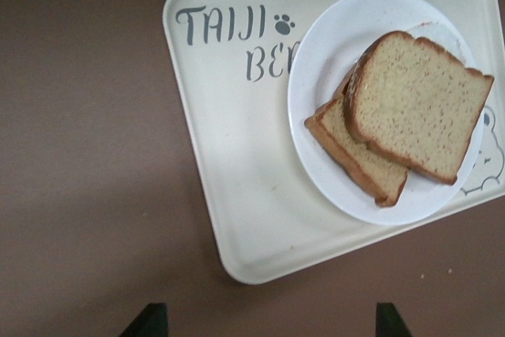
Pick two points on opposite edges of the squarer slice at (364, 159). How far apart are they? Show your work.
Actual span ~ 11.3 cm
Edge pixels: (328, 103), (394, 204)
Span in pixels = sqrt((394 - 328)**2 + (204 - 103)**2) = 121 px
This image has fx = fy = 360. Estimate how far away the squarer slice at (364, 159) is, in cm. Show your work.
Depth = focal length * actual span / span in pixels = 360 * 11.3 / 121 = 33.6 cm
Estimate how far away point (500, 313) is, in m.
0.446
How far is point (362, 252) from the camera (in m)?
0.373
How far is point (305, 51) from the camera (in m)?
0.306
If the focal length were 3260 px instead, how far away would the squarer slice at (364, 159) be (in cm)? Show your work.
Depth = focal length * actual span / span in pixels = 3260 * 11.3 / 121 = 304.4 cm
